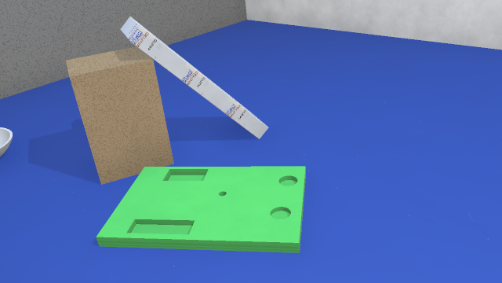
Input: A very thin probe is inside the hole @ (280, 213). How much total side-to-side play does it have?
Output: approximately 1.7 cm
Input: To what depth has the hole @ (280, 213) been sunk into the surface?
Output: approximately 0.4 cm
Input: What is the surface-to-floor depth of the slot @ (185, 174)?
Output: approximately 0.8 cm
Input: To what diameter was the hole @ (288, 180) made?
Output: approximately 1.8 cm
